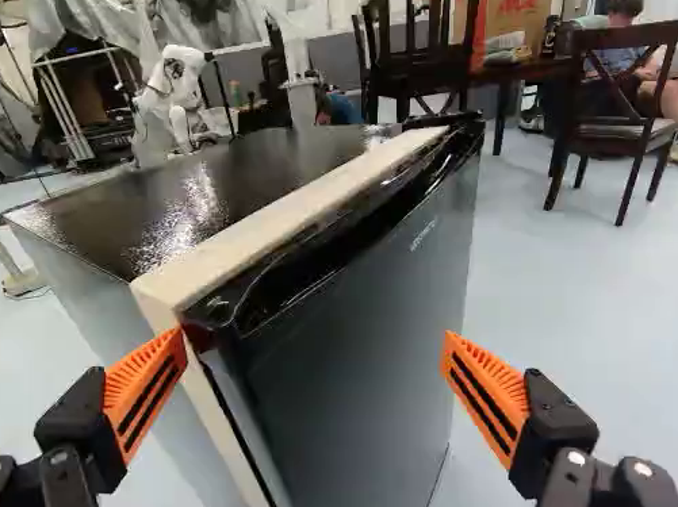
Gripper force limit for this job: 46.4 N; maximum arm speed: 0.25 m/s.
Query: How far back from the lens is the fridge door at [379, 335]? Tell me briefly.
Result: The depth is 0.30 m.
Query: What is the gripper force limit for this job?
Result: 46.4 N
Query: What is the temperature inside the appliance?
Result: Can't tell from a photo.
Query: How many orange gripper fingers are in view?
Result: There are two orange gripper fingers.
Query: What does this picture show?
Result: A gripper with two orange fingers is in front of a small dark fridge on a pale floor, with dark wooden chairs, a table, a seated person and a white robot-like figure in the background.
